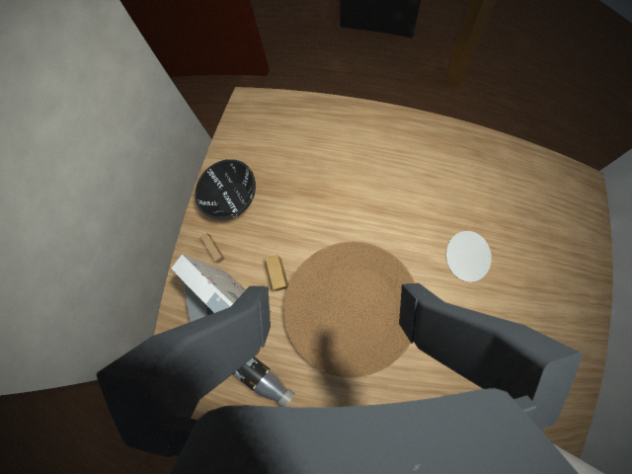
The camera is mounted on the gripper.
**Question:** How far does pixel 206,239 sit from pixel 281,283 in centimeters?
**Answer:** about 15.4 centimeters

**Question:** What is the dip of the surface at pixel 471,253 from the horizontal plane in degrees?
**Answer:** about 0 degrees

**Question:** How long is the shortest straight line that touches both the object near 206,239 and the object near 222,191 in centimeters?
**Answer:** about 3.1 centimeters

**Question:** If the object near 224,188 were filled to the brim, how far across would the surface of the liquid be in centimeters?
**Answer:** about 10.0 centimeters

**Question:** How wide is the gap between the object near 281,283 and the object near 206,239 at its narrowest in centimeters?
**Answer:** about 7.9 centimeters

